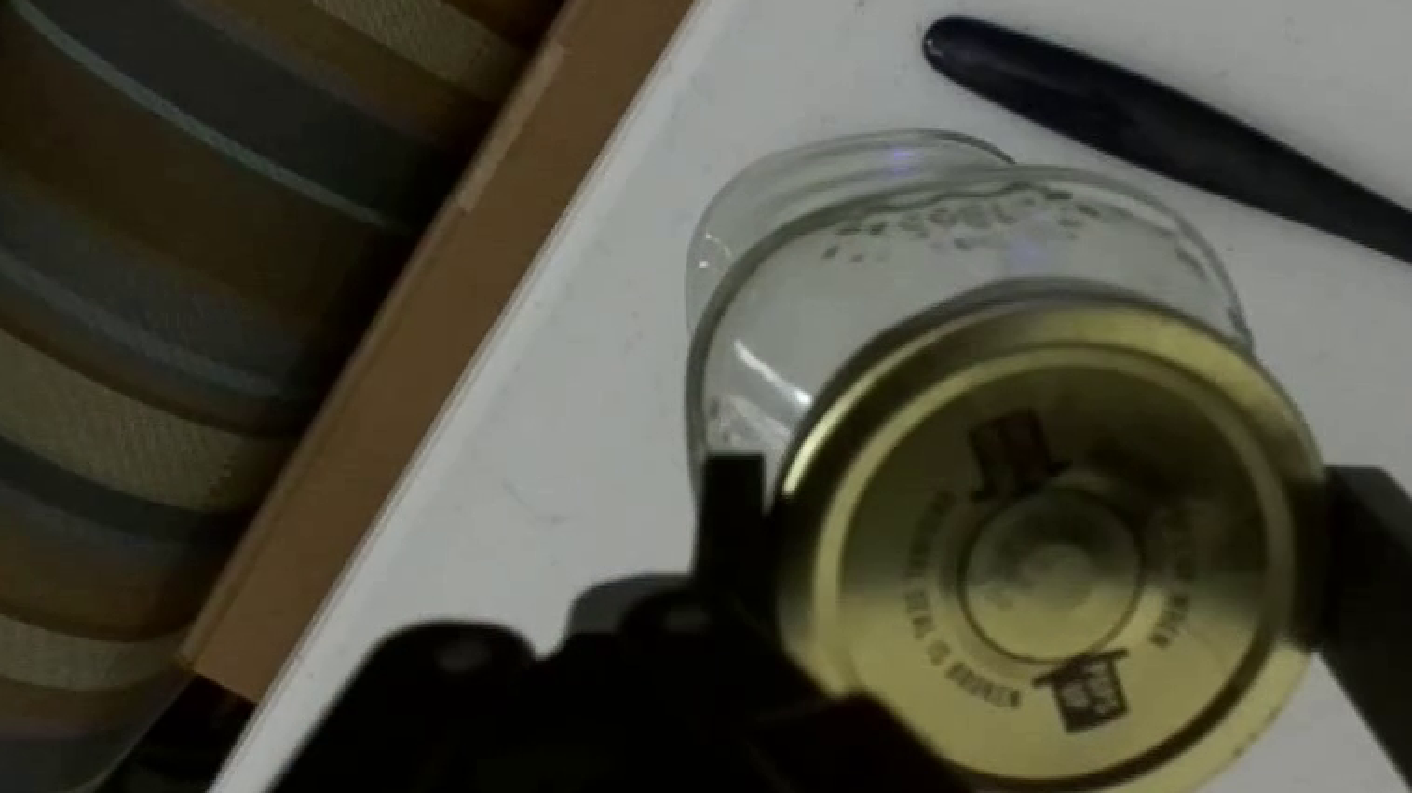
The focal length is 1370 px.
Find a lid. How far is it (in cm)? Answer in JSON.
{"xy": [1049, 477], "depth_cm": 15.1}
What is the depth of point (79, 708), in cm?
40.3
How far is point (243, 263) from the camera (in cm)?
36.5
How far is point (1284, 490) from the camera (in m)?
0.154
